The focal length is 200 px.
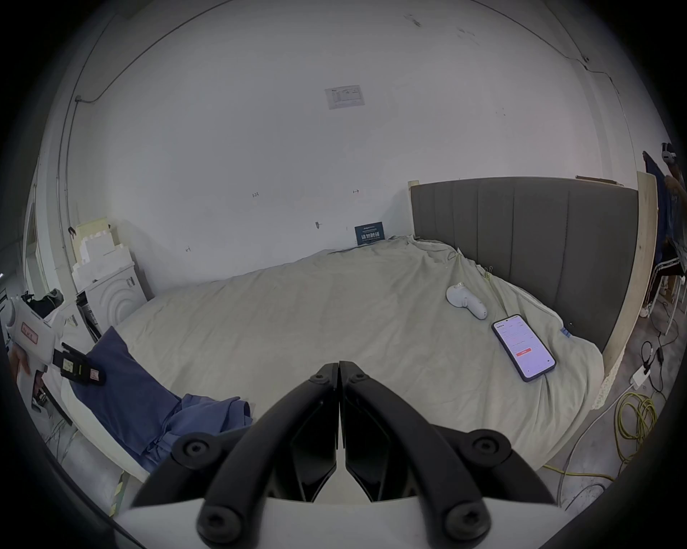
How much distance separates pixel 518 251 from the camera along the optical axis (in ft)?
1.26

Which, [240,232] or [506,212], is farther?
[240,232]

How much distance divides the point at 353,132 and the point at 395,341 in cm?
118.3

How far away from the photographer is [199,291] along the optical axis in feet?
3.41

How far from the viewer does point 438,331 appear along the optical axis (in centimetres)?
40.1

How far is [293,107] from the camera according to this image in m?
0.95

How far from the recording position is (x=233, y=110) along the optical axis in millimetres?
913

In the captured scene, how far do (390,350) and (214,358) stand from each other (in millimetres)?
449

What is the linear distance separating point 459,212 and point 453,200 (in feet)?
0.20

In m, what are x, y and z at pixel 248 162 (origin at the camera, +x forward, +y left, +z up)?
(1.057, 0.585, 0.693)

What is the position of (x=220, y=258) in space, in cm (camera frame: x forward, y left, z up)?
(124.8, 85.0, 11.4)

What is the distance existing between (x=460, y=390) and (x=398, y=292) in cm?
34.2

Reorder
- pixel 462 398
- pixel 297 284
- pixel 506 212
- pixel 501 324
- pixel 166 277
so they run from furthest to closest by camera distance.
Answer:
pixel 166 277 → pixel 297 284 → pixel 506 212 → pixel 501 324 → pixel 462 398

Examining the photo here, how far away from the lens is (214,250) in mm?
1228

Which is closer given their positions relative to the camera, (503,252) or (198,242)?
(503,252)

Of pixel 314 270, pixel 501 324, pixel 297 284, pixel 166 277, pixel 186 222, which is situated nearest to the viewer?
pixel 501 324

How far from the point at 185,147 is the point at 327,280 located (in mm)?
1385

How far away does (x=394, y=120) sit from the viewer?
1016 mm

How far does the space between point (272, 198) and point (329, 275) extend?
685mm

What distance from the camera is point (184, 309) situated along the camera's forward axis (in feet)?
2.64

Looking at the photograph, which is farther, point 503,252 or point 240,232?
point 240,232

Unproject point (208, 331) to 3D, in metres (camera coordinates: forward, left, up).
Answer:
(0.581, 0.457, -0.192)

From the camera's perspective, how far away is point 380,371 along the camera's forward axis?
1.145ft
